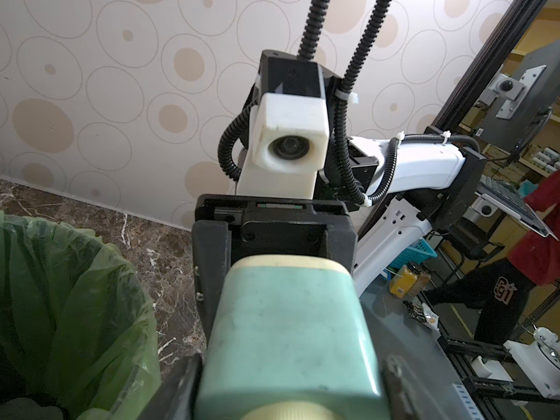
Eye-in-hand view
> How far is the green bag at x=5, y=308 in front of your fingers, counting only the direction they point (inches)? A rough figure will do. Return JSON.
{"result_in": 5}
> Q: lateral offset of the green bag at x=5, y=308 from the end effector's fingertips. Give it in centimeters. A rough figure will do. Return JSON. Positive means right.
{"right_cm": -25}
